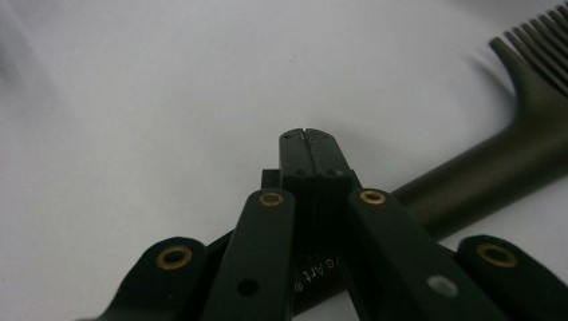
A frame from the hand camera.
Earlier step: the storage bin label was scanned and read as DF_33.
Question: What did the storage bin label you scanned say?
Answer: DF_33

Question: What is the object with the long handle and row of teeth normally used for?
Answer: It is a comb, normally used for combing or styling hair.

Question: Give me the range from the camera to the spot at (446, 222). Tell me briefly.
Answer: I'd say 8.0 centimetres.

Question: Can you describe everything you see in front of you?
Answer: A dark comb lies diagonally on a plain, pale surface, with its teeth at the upper right. My black gripper reaches in from the bottom, with its fingertips close together above the comb's handle. There is some pale lettering on the handle.

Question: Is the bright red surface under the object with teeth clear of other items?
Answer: The surface is whitish-grey, not red.

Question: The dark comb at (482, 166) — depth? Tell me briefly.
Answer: About 8.7 centimetres.

